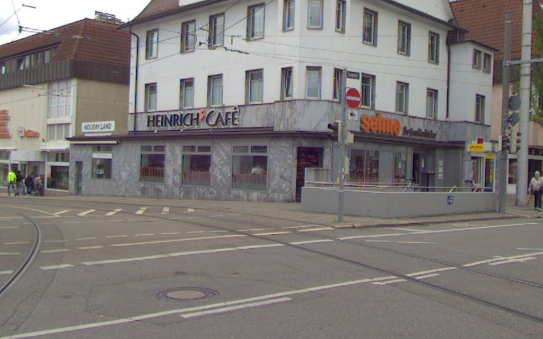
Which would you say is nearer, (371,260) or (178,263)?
(178,263)

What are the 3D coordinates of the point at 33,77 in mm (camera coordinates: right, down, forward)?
(-18034, -6714, 44434)

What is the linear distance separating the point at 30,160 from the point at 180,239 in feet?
129

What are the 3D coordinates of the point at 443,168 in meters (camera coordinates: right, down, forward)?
(9.53, -0.06, 34.12)

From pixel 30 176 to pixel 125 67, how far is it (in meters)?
10.8

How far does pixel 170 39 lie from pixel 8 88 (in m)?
22.0

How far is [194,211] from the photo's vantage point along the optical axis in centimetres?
1864

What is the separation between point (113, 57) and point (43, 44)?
7548 mm

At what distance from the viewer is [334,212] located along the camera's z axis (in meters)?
17.4

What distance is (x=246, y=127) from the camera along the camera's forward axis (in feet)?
92.2

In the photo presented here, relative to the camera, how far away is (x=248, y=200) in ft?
79.5

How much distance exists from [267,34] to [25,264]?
21.0m

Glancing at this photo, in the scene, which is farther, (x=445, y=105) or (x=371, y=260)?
(x=445, y=105)

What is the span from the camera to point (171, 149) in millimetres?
32356

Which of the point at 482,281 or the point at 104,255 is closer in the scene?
the point at 482,281

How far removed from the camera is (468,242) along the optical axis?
1175 centimetres

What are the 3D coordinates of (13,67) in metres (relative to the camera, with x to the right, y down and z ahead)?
(-20.47, -7.72, 46.34)

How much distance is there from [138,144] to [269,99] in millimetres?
10527

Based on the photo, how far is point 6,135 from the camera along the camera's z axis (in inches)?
1886

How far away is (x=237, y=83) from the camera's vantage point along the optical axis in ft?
95.3

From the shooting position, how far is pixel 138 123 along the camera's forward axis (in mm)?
34773

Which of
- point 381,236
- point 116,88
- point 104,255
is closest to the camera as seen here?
point 104,255

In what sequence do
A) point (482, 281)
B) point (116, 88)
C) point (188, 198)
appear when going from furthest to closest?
point (116, 88)
point (188, 198)
point (482, 281)
